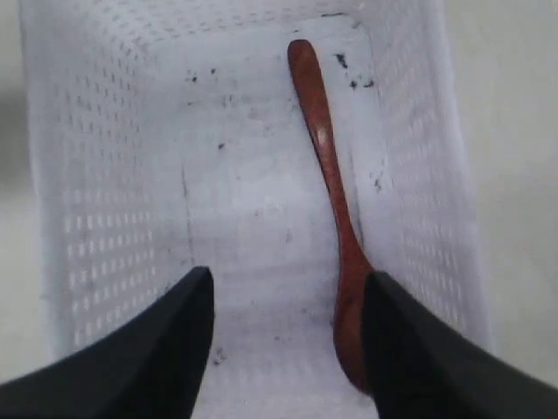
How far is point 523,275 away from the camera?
0.764 feet

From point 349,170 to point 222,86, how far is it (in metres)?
0.09

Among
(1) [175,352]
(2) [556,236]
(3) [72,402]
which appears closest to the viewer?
(3) [72,402]

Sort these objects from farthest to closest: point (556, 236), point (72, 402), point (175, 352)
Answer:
point (556, 236)
point (175, 352)
point (72, 402)

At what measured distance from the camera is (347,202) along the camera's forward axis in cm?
23.9

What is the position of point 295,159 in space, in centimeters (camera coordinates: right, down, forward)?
(0.9, -2.8, 24.1)

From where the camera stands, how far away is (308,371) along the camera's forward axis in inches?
9.45

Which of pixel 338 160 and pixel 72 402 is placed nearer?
pixel 72 402

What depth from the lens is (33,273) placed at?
0.824 ft

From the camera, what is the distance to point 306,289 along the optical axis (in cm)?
24.0

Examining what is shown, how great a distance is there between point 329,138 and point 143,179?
106 mm

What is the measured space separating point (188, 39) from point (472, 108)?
0.536 feet

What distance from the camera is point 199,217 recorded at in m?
0.24

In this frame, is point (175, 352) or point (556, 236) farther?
point (556, 236)

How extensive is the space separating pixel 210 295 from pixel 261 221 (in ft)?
0.42

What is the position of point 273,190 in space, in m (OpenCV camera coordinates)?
(-0.003, -0.011, 0.242)

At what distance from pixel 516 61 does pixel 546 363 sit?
16.1 centimetres

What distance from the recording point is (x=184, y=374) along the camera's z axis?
95mm

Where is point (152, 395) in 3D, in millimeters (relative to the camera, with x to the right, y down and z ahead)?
(-21, 30, 73)

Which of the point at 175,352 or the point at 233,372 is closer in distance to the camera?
the point at 175,352

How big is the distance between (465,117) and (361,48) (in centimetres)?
6.8

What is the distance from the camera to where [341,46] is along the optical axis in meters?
0.24

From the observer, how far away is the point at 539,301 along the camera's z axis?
0.23 m
